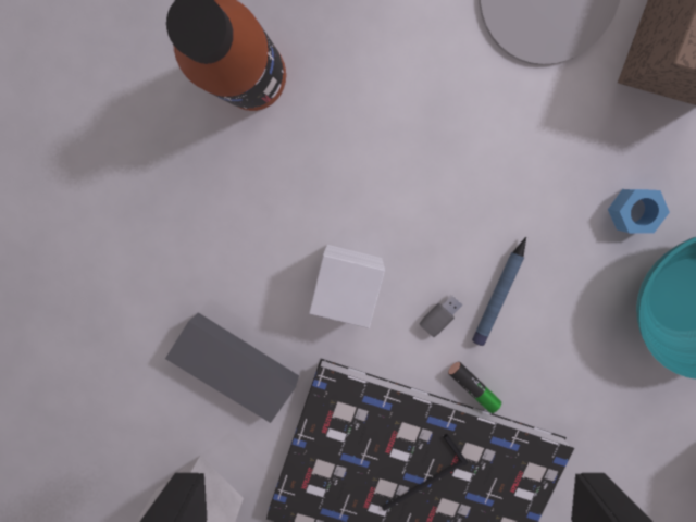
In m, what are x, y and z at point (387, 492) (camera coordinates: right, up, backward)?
(0.034, -0.199, -0.390)

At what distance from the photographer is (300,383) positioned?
0.389 m

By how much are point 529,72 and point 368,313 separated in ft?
0.703

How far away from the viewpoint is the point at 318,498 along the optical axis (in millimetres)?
392

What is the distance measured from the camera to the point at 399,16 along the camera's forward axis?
0.329 metres

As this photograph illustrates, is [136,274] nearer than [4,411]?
Yes

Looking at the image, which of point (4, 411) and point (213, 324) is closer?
point (213, 324)

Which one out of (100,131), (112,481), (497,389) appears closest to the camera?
(100,131)

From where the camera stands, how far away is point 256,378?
0.365 metres

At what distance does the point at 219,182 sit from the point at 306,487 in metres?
0.269

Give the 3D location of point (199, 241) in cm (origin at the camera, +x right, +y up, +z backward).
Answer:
(-12.0, 1.5, -36.6)

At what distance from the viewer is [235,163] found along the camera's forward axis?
1.157ft

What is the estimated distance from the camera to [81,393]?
1.297 feet

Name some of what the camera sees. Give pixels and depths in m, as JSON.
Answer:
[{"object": "book", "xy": [405, 446], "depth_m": 0.380}, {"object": "battery", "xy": [474, 387], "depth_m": 0.371}, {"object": "pen", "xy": [499, 294], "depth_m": 0.358}, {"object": "hex key", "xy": [432, 479], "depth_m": 0.382}, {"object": "bottle", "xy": [226, 52], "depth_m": 0.236}, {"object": "block", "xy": [347, 286], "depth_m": 0.324}]

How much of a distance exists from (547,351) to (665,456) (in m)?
0.146

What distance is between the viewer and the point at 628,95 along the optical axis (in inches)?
13.23

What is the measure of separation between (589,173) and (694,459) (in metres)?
0.272

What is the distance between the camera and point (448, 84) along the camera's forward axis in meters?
0.337
